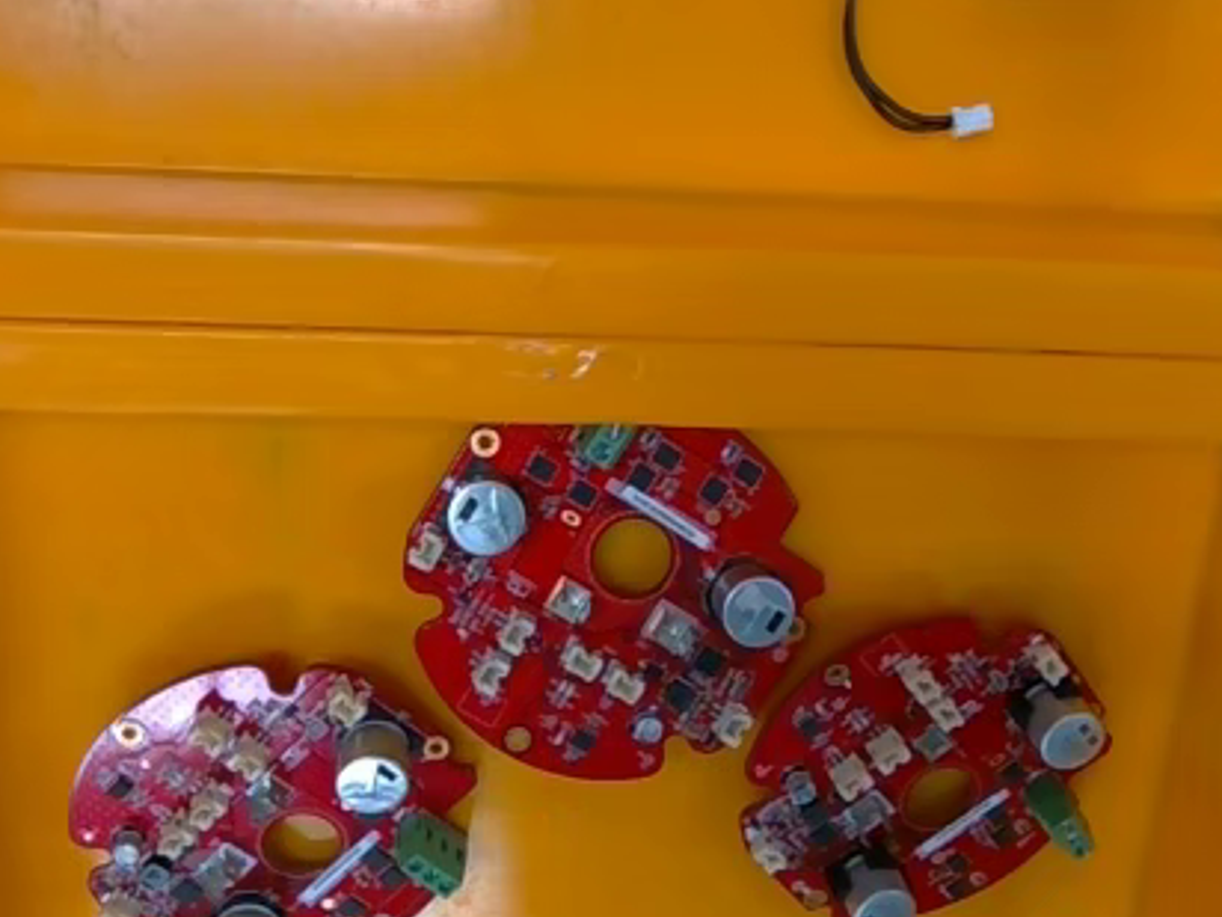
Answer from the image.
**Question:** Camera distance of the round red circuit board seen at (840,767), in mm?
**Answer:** Somewhere near 280 mm.

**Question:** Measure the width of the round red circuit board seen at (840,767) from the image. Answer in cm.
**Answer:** roughly 8.9 cm

